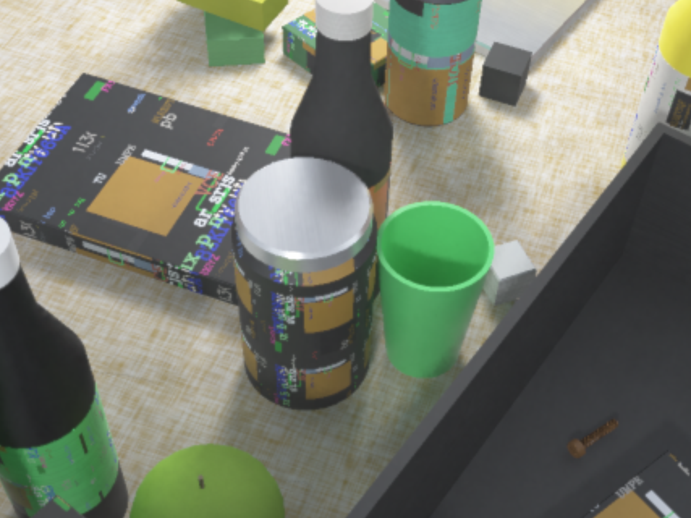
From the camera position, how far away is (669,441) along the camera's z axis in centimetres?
65.1

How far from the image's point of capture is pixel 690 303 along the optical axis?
2.364 feet

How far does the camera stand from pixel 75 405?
0.514 metres

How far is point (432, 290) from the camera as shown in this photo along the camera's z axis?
1.959 ft

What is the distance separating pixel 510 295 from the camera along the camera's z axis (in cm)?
71.6

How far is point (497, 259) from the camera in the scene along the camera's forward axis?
0.709m

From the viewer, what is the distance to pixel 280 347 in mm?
611

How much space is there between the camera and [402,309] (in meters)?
0.624
